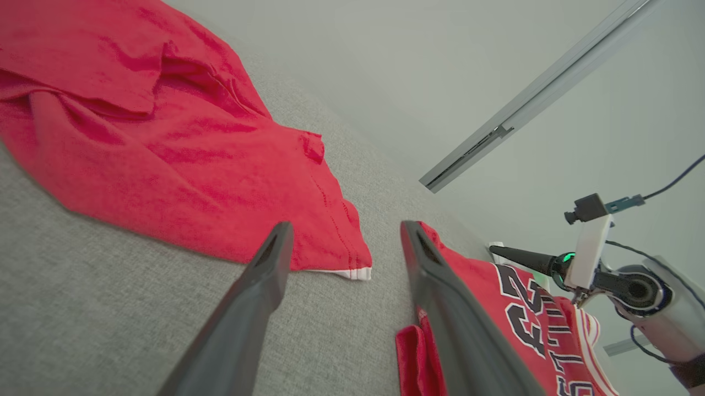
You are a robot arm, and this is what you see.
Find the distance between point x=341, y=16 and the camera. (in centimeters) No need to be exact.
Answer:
57 centimeters
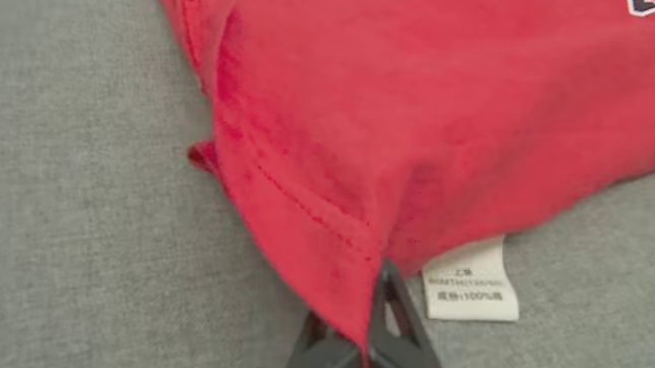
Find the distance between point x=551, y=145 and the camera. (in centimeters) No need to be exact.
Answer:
16 centimeters
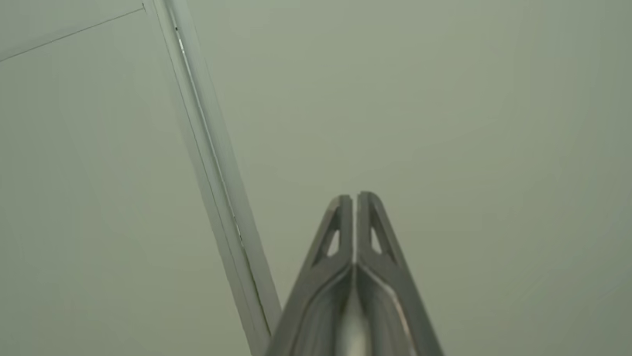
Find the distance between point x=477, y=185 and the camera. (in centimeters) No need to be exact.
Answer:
58 centimeters
